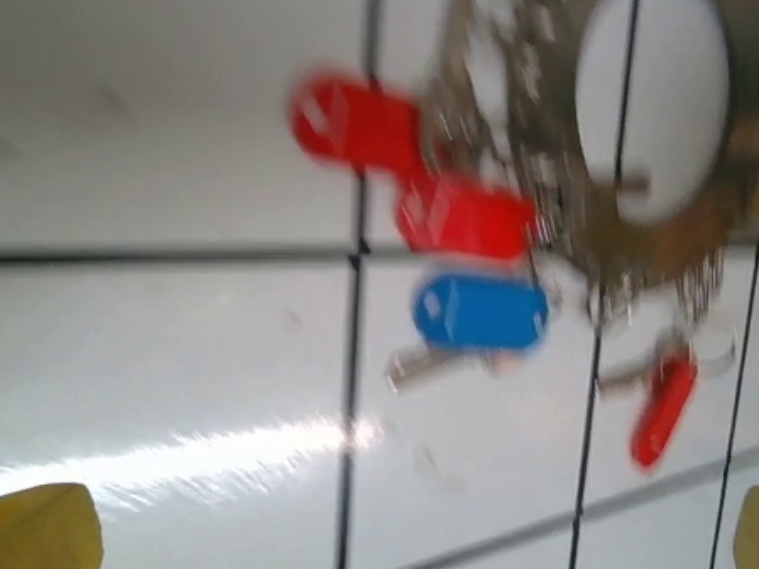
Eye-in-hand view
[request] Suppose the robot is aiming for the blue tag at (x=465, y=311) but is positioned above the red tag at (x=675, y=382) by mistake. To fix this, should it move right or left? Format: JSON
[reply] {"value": "left"}
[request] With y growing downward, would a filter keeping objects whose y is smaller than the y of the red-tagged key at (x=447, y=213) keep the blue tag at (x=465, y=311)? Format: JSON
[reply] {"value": "no"}
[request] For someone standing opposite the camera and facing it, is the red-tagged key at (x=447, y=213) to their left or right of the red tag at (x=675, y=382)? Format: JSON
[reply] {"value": "right"}
